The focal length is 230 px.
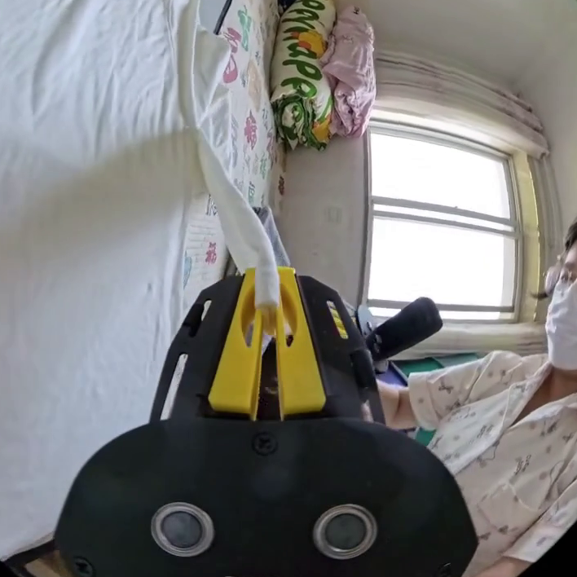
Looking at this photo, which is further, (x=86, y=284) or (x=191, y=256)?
(x=191, y=256)

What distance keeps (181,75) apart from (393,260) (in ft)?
6.640

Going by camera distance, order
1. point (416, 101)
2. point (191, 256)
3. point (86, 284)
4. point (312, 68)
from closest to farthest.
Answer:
point (86, 284), point (191, 256), point (312, 68), point (416, 101)

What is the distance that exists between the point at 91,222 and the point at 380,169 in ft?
7.400

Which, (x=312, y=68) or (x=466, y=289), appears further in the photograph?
(x=466, y=289)

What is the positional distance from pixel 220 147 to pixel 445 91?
229.2 centimetres

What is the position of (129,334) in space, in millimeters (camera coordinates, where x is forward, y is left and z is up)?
(293, 237, -75)

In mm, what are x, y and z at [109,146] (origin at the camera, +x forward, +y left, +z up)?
(188, 214, 165)

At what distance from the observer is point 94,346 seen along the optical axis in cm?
22.5

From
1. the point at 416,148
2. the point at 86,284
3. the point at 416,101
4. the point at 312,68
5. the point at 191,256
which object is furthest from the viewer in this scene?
the point at 416,148

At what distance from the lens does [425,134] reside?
175.6 cm

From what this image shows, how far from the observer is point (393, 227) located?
1.910 metres

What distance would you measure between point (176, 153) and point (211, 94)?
10.01 inches

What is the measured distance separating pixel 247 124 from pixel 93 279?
2.587ft

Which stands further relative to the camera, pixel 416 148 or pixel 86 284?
pixel 416 148

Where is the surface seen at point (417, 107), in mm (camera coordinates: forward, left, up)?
(1422, -1166, 1528)

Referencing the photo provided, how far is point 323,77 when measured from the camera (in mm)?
921

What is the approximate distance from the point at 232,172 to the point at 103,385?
65.9 cm

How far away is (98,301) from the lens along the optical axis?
22.7cm

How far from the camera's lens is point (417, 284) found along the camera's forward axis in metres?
1.947

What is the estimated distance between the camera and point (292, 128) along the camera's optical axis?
1.282m

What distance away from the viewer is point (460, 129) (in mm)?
1513

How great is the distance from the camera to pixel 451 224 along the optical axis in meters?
1.850
